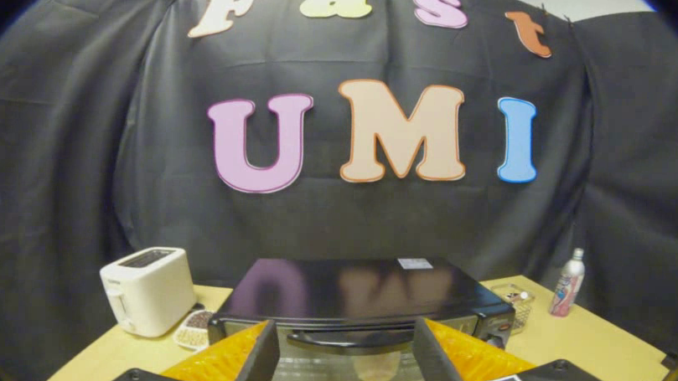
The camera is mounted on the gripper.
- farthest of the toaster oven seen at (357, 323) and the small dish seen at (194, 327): The small dish.
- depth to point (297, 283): 33.7 centimetres.
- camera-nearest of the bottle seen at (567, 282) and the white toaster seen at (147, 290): The white toaster.
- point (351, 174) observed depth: 71.9 centimetres.
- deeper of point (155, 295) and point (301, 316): Point (155, 295).
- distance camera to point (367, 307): 26.7 centimetres.
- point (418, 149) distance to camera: 72.4 centimetres.
